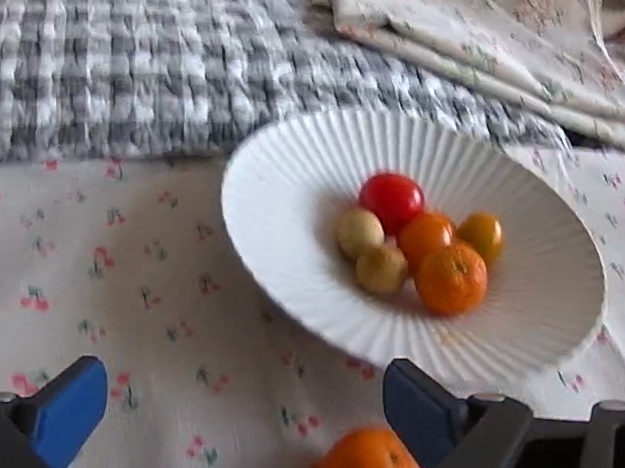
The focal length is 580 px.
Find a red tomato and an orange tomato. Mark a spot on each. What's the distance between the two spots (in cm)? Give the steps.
Red tomato: pixel (391, 197), depth ≈ 32.0 cm
Orange tomato: pixel (426, 236), depth ≈ 30.2 cm
Gap in the image plane ≈ 2.6 cm
Depth gap = 32.0 - 30.2 = 1.8 cm
Total distance = √(gap in the image plane² + depth gap²) = √(2.6² + 1.8²) = 3.2 cm
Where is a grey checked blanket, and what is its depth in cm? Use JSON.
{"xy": [21, 60], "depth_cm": 35.5}
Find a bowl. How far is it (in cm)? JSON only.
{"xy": [293, 184], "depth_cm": 33.3}
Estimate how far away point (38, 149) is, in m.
0.345
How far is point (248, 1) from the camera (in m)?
0.471
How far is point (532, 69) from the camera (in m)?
0.484
